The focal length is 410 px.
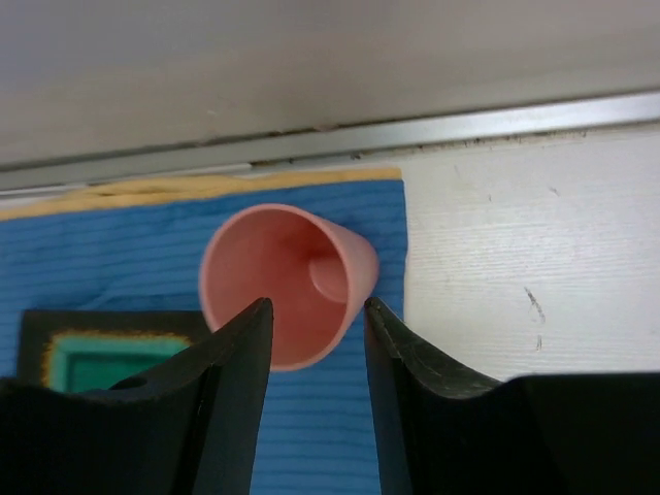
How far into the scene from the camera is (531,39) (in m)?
0.247

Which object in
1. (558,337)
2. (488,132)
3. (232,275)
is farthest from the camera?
(488,132)

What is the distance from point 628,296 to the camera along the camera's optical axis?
11.09 inches

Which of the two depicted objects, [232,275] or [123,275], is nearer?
[232,275]

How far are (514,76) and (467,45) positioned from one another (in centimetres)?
5.6

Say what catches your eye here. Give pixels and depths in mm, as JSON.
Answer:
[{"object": "cup", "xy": [284, 278], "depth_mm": 286}, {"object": "metal strip", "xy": [413, 134], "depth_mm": 332}]

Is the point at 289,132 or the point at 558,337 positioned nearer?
the point at 558,337

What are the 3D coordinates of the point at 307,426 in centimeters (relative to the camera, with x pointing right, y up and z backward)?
(-1.9, -14.1, -32.6)

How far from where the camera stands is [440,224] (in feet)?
1.046

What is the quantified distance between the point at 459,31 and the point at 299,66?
0.336 feet

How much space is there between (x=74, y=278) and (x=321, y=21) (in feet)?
1.064

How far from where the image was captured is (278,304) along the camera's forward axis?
0.880ft

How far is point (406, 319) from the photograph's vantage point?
1.040ft

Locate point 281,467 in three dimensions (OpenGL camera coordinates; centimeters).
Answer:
(-4.1, -17.6, -32.8)

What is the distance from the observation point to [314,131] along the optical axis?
361 mm

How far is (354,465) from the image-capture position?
1.028 ft

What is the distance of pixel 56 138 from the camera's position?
0.379 m

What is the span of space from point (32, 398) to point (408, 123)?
1.097 feet
